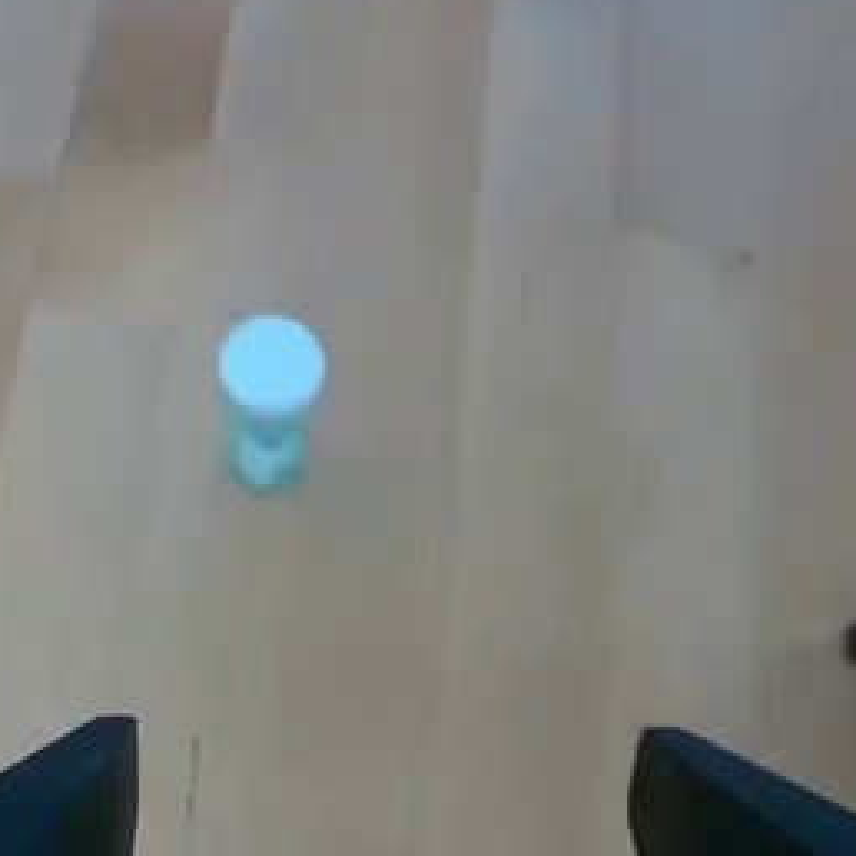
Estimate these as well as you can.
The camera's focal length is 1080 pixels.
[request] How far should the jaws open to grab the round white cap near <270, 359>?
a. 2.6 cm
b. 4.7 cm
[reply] a.
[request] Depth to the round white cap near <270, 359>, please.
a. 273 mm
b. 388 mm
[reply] a.
